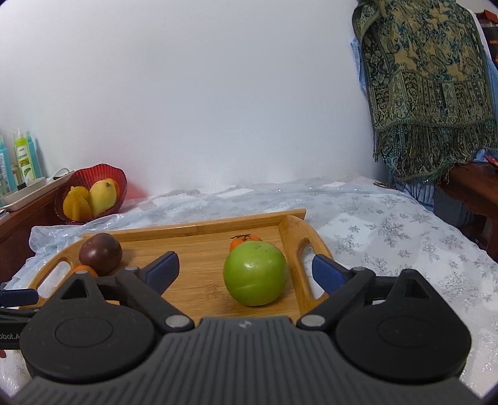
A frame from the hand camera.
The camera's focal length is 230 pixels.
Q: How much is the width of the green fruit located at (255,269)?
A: roughly 0.055 m
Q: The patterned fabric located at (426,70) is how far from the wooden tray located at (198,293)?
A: roughly 0.752 m
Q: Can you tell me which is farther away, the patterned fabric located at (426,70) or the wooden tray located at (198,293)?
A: the patterned fabric
